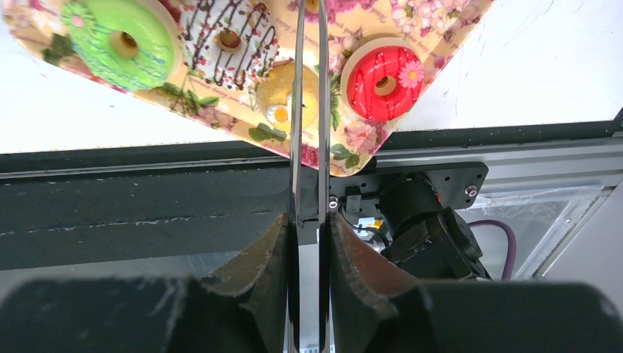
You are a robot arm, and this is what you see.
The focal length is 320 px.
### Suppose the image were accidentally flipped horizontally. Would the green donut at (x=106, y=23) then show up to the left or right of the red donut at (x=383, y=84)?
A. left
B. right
B

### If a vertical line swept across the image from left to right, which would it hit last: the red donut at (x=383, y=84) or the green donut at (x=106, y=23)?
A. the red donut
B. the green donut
A

